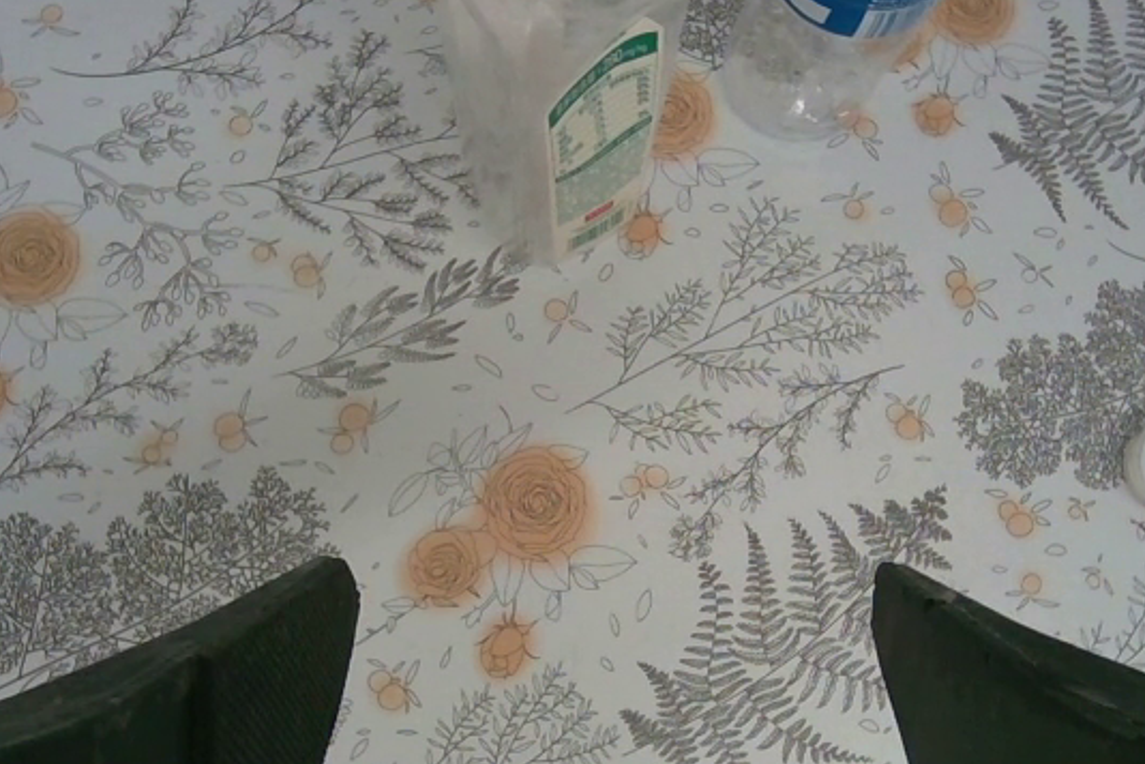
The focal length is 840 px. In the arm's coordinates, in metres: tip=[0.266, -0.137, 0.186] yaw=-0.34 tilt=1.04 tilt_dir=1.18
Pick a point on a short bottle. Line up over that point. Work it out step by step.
Short bottle: at (828, 20)
Spot straight below the gripper: (581, 597)
Error right in the picture ≈ 0.080 m
Error up in the picture ≈ 0.188 m
Picture right, in the arm's axes = (cos(yaw), sin(yaw)) = (cos(-0.34), sin(-0.34)) = (0.943, -0.333)
Picture up, in the arm's axes = (-sin(yaw), cos(yaw)) = (0.333, 0.943)
Move = error right * picture right + error up * picture up = 0.080 * (0.943, -0.333) + 0.188 * (0.333, 0.943) = (0.138, 0.151) m
Goal = tip + move = (0.266, -0.137) + (0.138, 0.151) = (0.404, 0.014) m
Length of the move = sqrt(0.138^2 + 0.151^2) = 0.205 m
Already lined up (within 0.02 m)? 0.205 >= 0.02, so no
